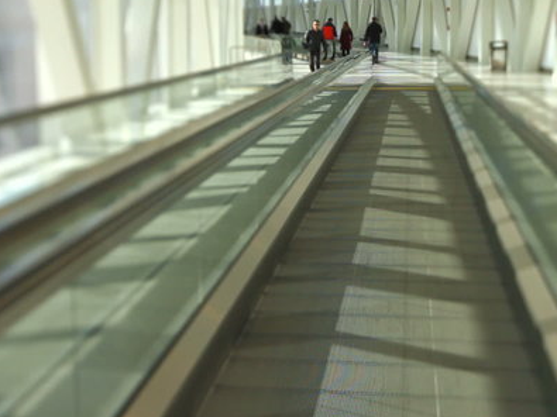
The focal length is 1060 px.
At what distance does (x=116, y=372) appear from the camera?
166 inches

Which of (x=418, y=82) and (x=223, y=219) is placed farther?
(x=418, y=82)

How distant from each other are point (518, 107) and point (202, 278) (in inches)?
457

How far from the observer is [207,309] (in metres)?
5.70

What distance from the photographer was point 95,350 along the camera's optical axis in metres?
3.94

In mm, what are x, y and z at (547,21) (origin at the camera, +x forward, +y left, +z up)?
(29777, -7659, 5316)

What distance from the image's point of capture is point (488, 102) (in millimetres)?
10726

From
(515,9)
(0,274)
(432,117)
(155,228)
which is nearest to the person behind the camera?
(0,274)

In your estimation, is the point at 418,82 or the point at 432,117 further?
the point at 418,82

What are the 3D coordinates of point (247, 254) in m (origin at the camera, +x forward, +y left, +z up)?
(7.16, 0.21, -0.31)

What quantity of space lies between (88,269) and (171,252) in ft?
4.74

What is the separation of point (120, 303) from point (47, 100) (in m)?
11.4

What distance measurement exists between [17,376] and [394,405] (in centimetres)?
229

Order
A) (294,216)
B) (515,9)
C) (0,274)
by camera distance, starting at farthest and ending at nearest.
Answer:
(515,9) → (294,216) → (0,274)

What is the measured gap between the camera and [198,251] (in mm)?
5921

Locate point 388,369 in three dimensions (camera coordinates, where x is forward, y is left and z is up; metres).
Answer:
(5.55, -0.58, -0.85)

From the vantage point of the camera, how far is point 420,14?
177ft

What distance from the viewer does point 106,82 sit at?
14.4 metres

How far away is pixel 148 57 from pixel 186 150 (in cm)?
1053

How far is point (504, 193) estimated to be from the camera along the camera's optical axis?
30.0 ft

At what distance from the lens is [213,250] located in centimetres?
641

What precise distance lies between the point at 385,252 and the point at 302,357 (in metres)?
2.89

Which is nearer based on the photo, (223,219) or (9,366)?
(9,366)
